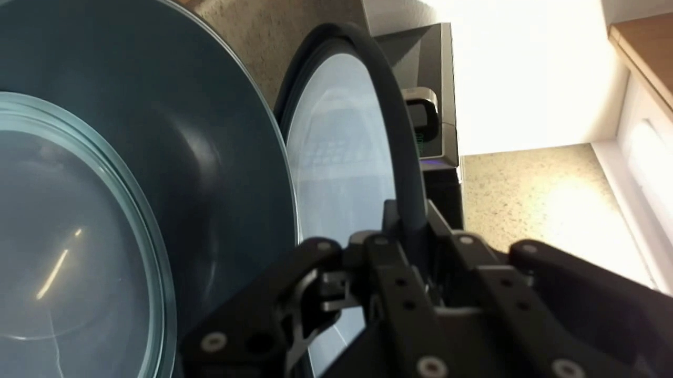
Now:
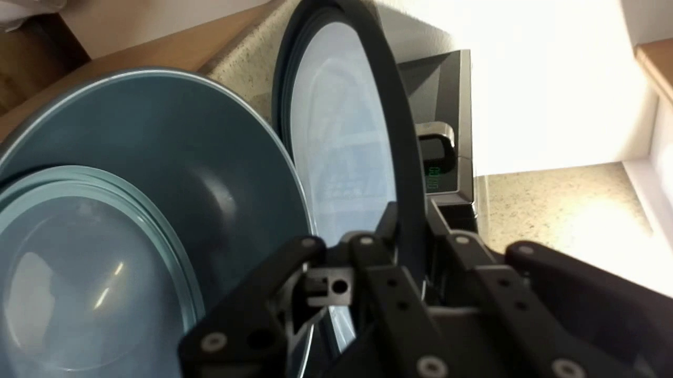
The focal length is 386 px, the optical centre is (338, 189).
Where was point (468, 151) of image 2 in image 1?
[451, 118]
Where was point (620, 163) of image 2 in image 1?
[589, 144]
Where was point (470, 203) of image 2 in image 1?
[455, 168]
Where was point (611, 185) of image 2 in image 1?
[580, 165]
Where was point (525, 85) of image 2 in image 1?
[502, 63]
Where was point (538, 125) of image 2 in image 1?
[513, 105]
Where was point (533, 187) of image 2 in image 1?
[507, 167]
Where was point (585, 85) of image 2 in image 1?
[560, 65]
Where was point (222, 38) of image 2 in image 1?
out of view
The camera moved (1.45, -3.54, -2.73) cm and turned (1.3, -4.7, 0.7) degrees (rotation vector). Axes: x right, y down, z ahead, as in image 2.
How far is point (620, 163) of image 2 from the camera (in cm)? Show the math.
Same point in image 1: (589, 144)
Lens distortion: small
Without the rotation = (589, 144) rotated by (-1.3, 4.7, -0.7) degrees = (635, 147)
Disparity in y = 147 - 163 = -16 px
Pixels from centre = 147 - 189 = -42 px
Depth = (focal length * move down - pixels from centre * move ahead) / disparity = (386 * (-3.54) - (-42) * (-2.73)) / (-16) = (-1366.44 - 114.66) / (-16) = -1481.1 / (-16) = 92.6 cm
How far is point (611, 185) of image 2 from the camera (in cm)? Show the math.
Same point in image 1: (580, 165)
Lens distortion: small
Without the rotation = (580, 165) rotated by (-1.3, 4.7, -0.7) degrees = (626, 169)
Disparity in y = 169 - 185 = -16 px
Pixels from centre = 169 - 189 = -20 px
Depth = (focal length * move down - pixels from centre * move ahead) / disparity = (386 * (-3.54) - (-20) * (-2.73)) / (-16) = (-1366.44 - 54.6) / (-16) = -1421.04 / (-16) = 88.8 cm
